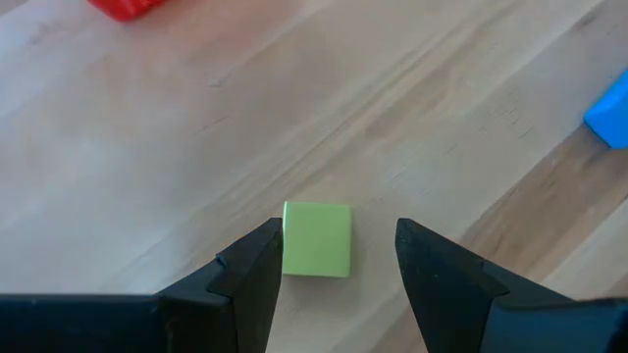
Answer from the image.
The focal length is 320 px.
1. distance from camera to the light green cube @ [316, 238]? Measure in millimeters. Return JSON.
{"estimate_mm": 148}
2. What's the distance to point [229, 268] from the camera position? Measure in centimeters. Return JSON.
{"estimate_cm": 6.9}
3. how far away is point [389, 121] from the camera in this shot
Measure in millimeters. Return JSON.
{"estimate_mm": 162}
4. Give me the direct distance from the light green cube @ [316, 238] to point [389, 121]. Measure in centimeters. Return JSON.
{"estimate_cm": 7.0}
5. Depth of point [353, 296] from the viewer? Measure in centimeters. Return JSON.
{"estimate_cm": 15.1}
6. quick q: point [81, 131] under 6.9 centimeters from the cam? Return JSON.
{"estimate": false}
